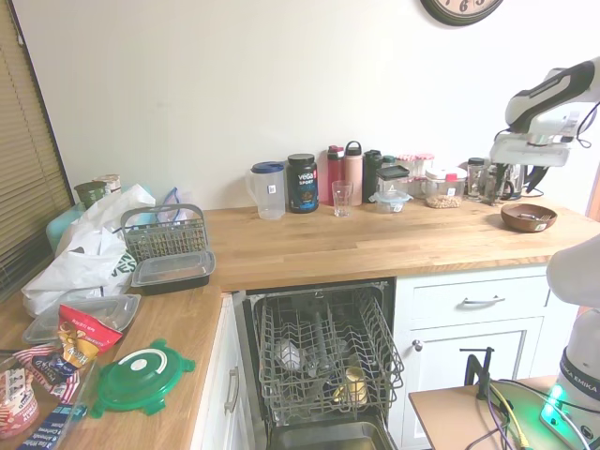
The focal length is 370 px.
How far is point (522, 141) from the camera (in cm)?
100.5
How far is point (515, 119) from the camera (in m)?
0.873
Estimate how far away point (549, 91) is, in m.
0.765
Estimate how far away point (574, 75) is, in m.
0.703
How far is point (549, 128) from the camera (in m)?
0.864
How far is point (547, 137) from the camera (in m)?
0.963
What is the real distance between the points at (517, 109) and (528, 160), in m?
0.234
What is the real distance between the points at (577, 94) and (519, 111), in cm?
15.2
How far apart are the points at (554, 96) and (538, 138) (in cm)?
24.9
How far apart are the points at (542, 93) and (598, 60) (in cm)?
11.7
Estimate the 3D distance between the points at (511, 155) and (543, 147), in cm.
7.8
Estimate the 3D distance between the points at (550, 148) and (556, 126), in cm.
17.9
